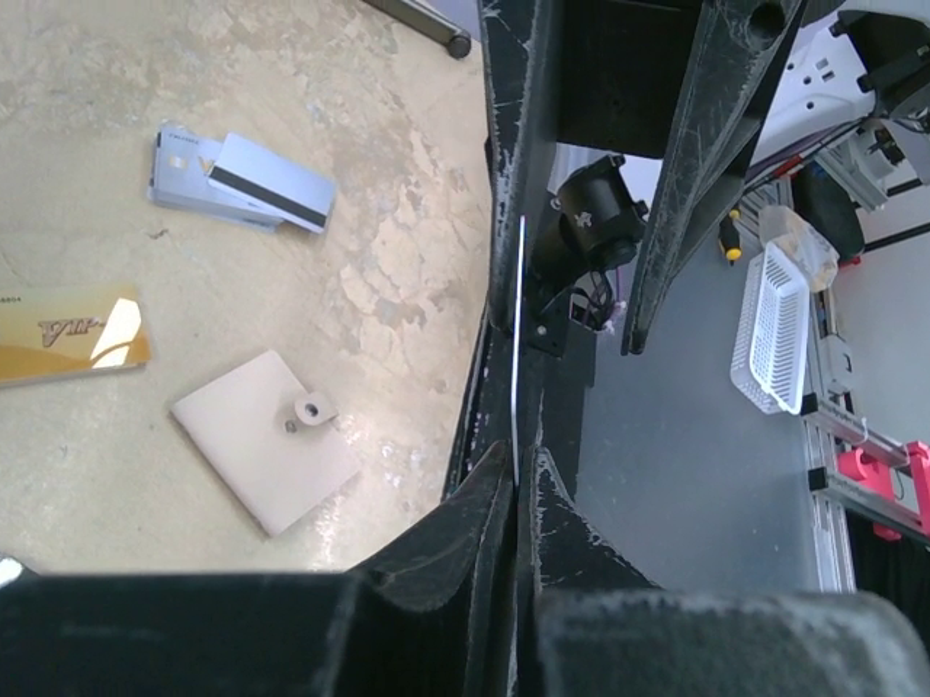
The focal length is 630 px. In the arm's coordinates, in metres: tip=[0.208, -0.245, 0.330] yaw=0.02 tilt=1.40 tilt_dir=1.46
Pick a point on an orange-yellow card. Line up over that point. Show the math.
Orange-yellow card: at (25, 334)
Where the gripper would land: (220, 604)
Offset right in the picture ≈ -0.138 m
Offset up in the picture ≈ 0.130 m
Picture right, in the arm's axes = (cos(yaw), sin(yaw)) = (cos(0.02), sin(0.02)) = (1.000, 0.020)
Picture up, in the arm's axes = (-sin(yaw), cos(yaw)) = (-0.020, 1.000)
Move = offset right × picture right + offset up × picture up = -0.138 × (1.000, 0.020) + 0.130 × (-0.020, 1.000) = (-0.141, 0.127) m
New position = tip + move = (0.208, -0.245) + (-0.141, 0.127) = (0.067, -0.118) m
Distance to move = √((-0.141)² + 0.127²) = 0.190 m
Already lined up (within 0.02 m)? 0.190 ≥ 0.02, so no
